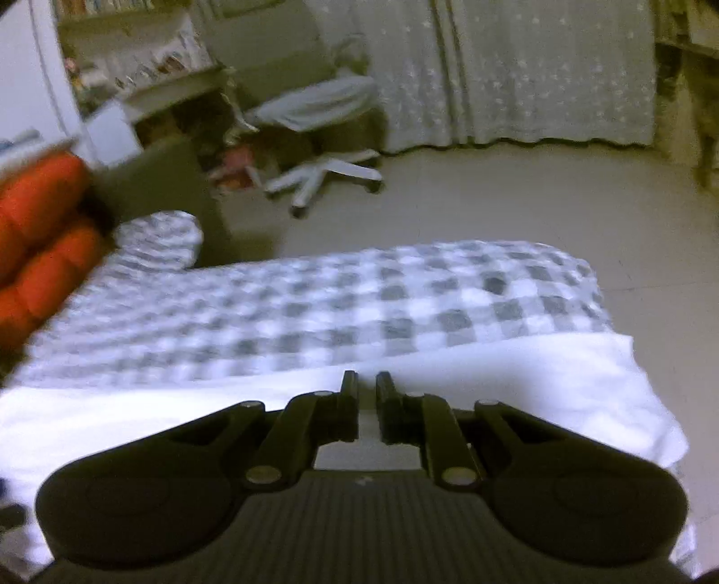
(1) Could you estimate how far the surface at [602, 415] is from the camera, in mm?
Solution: Roughly 130 mm from the viewpoint.
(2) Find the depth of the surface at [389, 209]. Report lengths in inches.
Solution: The camera is 45.7 in from the surface at [389, 209].
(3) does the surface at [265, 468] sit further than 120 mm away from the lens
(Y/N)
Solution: N
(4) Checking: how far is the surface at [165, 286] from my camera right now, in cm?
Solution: Roughly 32.4 cm from the viewpoint.
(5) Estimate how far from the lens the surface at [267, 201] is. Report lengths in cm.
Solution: I'd estimate 145.9 cm.
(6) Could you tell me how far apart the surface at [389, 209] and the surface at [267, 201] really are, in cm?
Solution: Around 62.4 cm, point to point.
